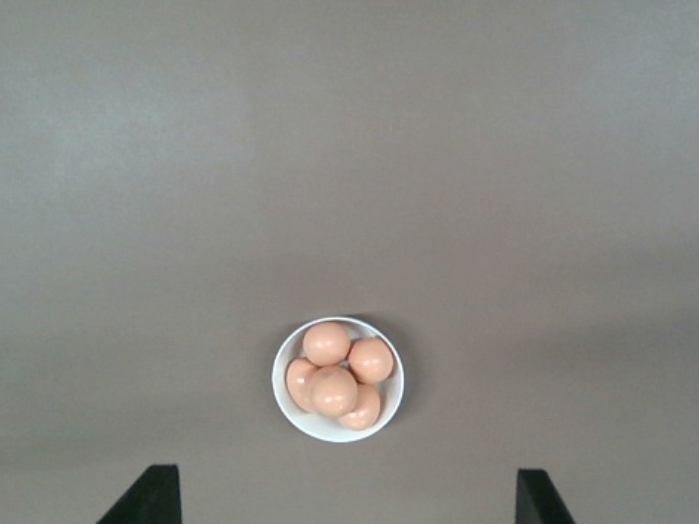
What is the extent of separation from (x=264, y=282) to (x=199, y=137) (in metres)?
0.146

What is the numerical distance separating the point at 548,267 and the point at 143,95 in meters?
0.404

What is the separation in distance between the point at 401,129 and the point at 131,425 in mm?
397

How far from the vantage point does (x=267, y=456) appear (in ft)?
1.921

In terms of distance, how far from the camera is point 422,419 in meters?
0.565

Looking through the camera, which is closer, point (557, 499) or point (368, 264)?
point (557, 499)

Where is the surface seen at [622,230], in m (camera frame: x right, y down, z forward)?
(0.255, -0.029, 0.518)

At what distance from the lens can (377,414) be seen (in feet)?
1.709

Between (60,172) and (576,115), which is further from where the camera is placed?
(60,172)

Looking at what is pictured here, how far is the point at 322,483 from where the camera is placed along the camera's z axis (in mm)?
586

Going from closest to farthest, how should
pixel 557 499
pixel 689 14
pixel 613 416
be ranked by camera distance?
pixel 557 499
pixel 689 14
pixel 613 416

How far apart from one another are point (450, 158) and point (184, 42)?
0.258 meters

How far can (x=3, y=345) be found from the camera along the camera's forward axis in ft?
1.928

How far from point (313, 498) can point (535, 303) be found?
30.0 cm

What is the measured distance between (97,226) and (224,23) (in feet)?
0.730

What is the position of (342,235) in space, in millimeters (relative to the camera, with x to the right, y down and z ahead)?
(-6, -25, 540)

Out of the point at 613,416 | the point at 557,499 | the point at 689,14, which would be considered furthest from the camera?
the point at 613,416

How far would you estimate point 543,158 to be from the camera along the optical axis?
513 millimetres

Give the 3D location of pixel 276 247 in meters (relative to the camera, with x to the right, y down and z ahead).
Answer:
(-0.067, -0.014, 0.547)

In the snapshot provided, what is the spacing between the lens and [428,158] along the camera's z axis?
1.712 feet

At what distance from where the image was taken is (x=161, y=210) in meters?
0.551

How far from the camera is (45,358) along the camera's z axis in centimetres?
58.7

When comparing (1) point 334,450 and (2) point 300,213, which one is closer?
(2) point 300,213
